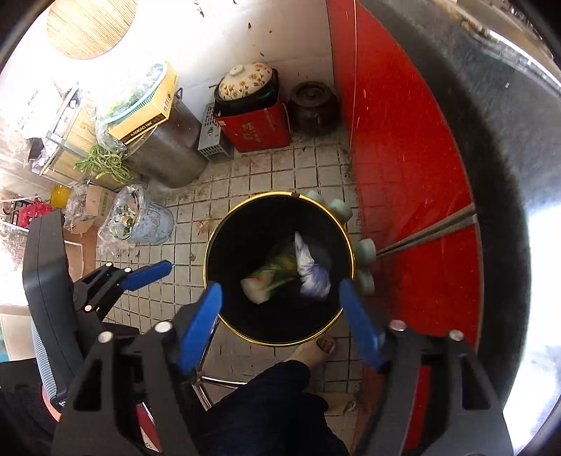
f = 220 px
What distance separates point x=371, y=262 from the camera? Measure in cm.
About 34.0 centimeters.
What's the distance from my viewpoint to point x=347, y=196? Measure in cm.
82.6 centimeters or so.
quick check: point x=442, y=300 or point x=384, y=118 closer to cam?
Point x=442, y=300 is closer to the camera.
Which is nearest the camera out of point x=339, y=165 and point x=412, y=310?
That's point x=412, y=310.
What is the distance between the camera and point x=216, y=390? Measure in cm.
I'd say 74.2 centimeters.
